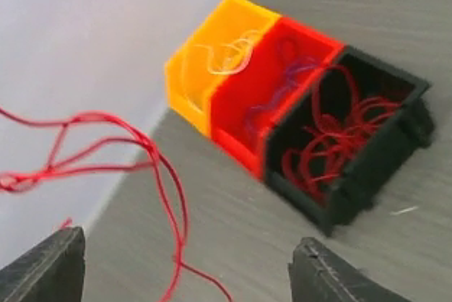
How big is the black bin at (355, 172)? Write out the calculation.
True span ≈ 18.1 cm
Edges: (290, 203), (408, 72)
Span in pixels = √((408 − 290)² + (203 − 72)²) = 176 px
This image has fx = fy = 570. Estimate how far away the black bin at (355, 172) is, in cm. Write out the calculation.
Depth = focal length × true span ÷ span in pixels = 570 × 18.1 ÷ 176 = 58.6 cm
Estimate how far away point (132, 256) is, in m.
0.776
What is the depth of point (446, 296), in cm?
51.9
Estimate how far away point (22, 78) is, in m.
0.796
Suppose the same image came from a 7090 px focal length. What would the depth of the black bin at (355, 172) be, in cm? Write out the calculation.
Depth = focal length × true span ÷ span in pixels = 7090 × 18.1 ÷ 176 = 729.1 cm
